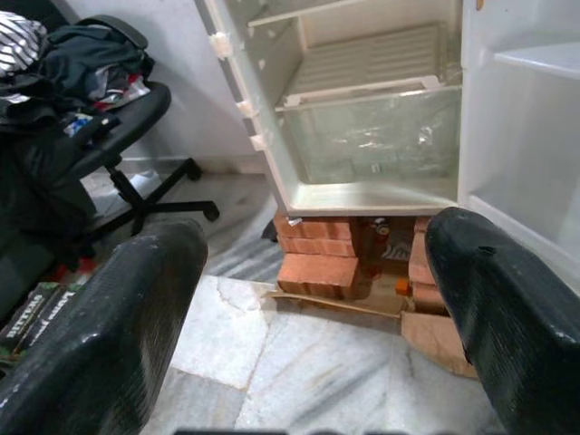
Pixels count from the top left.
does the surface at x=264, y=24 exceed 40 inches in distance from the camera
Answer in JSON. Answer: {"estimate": false}
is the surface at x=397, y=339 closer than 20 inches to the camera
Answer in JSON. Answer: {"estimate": false}
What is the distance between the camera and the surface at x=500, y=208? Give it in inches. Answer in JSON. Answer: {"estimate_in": 22.1}
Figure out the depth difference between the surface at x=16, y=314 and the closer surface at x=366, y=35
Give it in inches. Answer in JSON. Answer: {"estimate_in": 7.9}
